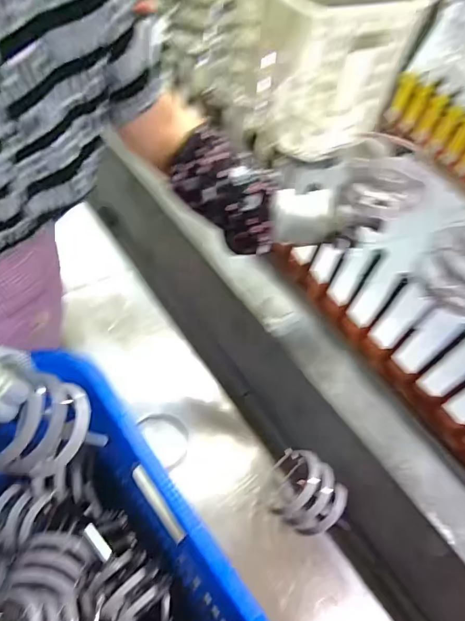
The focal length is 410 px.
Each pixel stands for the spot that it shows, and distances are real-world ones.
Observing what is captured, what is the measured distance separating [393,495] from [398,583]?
7.45 inches

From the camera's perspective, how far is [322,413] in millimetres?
616

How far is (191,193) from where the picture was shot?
1.958 feet

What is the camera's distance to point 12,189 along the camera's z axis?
42.5 cm

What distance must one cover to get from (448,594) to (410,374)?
33.1 cm

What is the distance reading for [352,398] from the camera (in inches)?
23.86

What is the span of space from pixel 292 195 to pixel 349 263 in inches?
6.20

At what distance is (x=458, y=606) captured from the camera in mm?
519

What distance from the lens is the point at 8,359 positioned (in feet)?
1.243

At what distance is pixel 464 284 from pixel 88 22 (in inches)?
19.14

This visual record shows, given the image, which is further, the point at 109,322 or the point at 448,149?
the point at 448,149

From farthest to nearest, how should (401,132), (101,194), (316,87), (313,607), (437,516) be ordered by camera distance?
(401,132)
(101,194)
(316,87)
(313,607)
(437,516)

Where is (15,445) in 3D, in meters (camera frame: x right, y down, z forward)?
(-0.217, 0.138, 0.388)

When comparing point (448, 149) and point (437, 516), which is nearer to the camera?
point (437, 516)

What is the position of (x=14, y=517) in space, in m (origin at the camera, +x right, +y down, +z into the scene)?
(-0.377, 0.362, 0.650)

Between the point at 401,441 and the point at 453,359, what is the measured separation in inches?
5.36

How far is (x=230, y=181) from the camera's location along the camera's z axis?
1.866ft

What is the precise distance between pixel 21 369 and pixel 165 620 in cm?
51.1

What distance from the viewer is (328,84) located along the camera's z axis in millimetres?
943

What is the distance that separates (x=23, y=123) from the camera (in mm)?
418

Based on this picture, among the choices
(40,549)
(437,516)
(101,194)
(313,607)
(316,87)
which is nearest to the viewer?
(437,516)

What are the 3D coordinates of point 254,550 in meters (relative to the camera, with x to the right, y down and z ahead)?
(0.038, 0.408, 0.623)
